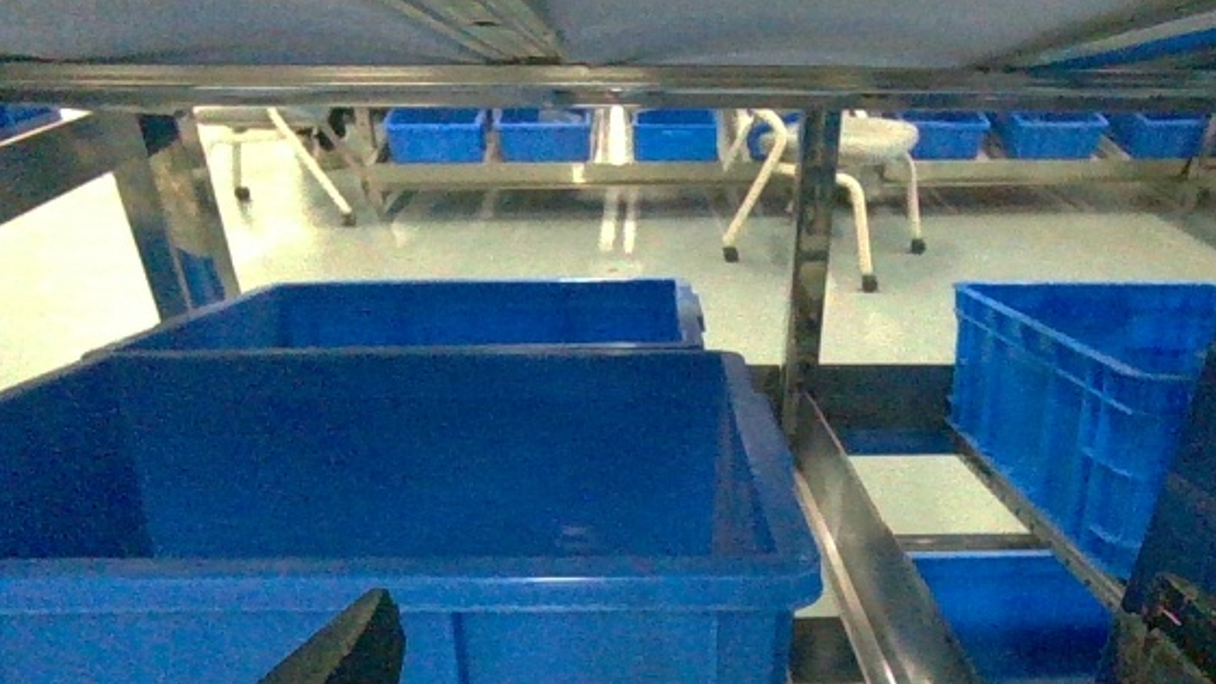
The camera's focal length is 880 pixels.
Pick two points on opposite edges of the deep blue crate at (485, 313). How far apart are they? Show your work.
Real size ≈ 48.3 cm
Edges: (187, 315), (700, 312)
Size in the image = √((700 − 187)² + (315 − 312)²) = 513 px
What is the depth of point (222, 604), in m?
0.313
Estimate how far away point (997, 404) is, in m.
0.892
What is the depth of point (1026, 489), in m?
0.817
